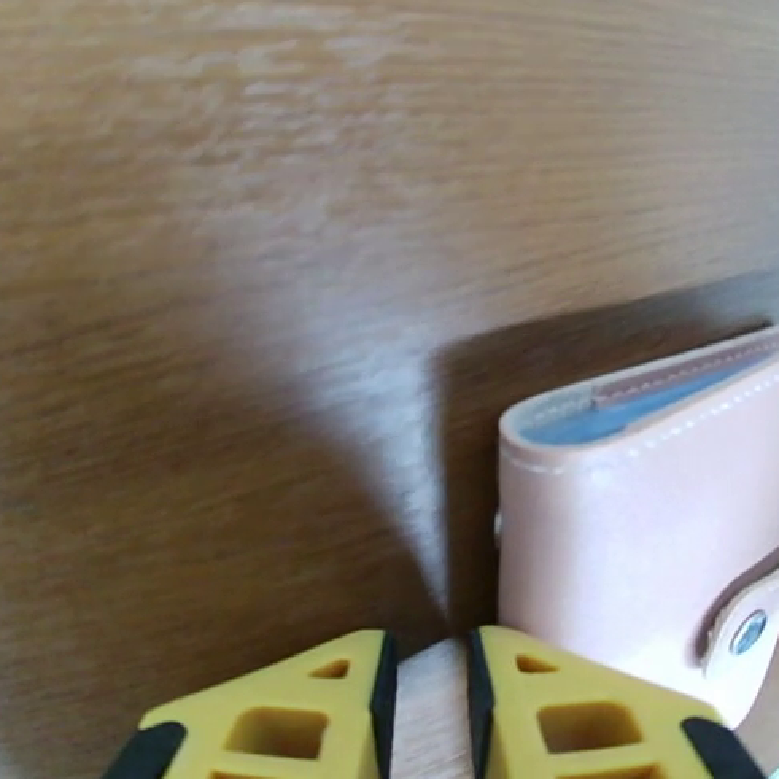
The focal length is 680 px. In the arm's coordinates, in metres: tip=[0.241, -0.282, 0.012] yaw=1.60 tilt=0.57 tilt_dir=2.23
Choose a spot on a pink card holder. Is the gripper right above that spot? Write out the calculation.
Pink card holder: pixel (660, 539)
Where the gripper would land: (447, 630)
Offset right in the image ≈ 0.026 m
Offset up in the image ≈ 0.017 m
Image right, in the arm's axes = (cos(yaw), sin(yaw)) = (cos(1.60), sin(1.60)) = (-0.029, 1.000)
Image up, in the arm's axes = (-sin(yaw), cos(yaw)) = (-1.000, -0.029)
Move = offset right × image right + offset up × image up = 0.026 × (-0.029, 1.000) + 0.017 × (-1.000, -0.029) = (-0.018, 0.026) m
New position = tip + move = (0.241, -0.282) + (-0.018, 0.026) = (0.223, -0.256) m
Distance to move = √((-0.018)² + 0.026²) = 0.032 m
Lined up (within 0.02 m)? 0.032 ≥ 0.02, so no
